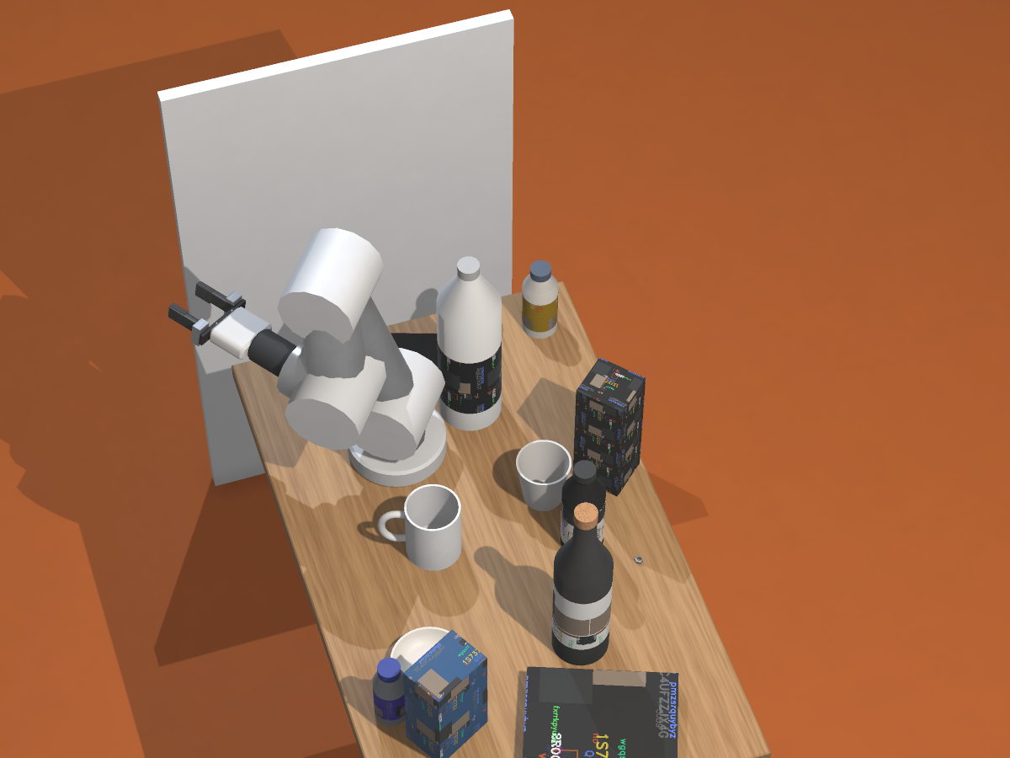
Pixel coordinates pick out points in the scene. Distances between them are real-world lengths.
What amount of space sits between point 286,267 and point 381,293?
0.626 feet

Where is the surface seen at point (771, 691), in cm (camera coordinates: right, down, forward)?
(42.2, 49.6, 434.6)

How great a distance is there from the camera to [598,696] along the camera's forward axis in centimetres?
355.0

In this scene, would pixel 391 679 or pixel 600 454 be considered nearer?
pixel 391 679

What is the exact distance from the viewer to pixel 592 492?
3612 mm

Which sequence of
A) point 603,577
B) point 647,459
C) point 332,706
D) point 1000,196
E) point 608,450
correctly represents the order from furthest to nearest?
point 1000,196
point 647,459
point 332,706
point 608,450
point 603,577

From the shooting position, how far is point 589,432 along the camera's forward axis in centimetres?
369.3

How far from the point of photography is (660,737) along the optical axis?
11.527 ft

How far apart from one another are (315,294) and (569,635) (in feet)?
1.807

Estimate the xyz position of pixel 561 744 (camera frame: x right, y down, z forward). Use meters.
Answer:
(0.073, 0.467, 3.507)

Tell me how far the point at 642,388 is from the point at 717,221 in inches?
52.28

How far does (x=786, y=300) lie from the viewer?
15.838 feet

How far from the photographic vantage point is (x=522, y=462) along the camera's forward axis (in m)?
3.736

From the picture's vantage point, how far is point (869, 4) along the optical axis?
17.284 ft

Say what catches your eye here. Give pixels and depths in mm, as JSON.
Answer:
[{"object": "box", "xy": [446, 696], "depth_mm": 3402}, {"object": "mug", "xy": [428, 526], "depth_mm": 3738}]

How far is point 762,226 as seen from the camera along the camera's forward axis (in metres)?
4.931

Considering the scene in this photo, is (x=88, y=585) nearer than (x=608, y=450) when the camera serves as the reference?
No

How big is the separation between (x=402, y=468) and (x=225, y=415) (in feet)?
2.475
